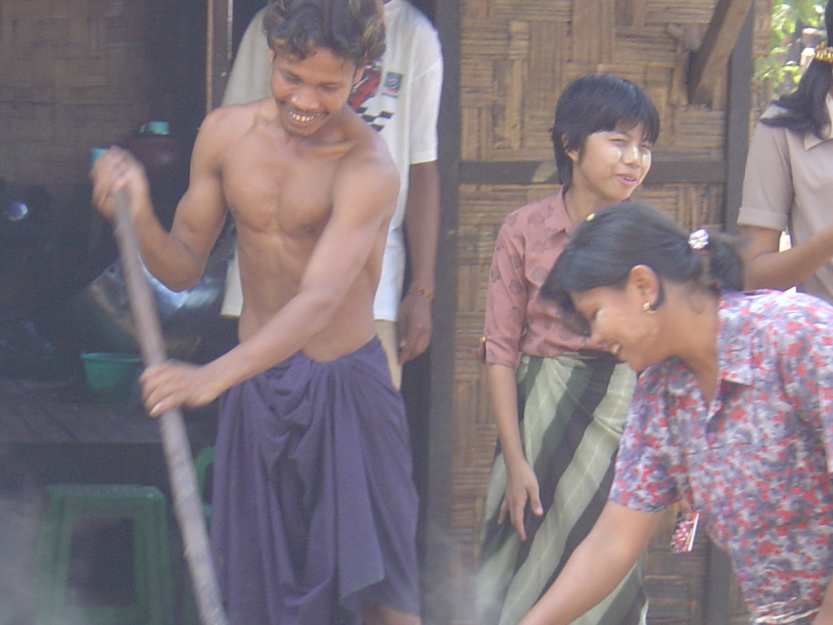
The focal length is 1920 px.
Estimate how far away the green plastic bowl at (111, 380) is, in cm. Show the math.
Edges: (81, 363), (141, 363)
Actual size ~ 25.2 cm
Apparent size = 141 - 81 = 60 px
Distance = focal length * actual size / apparent size = 1920 * 25.2 / 60 = 806.4 cm
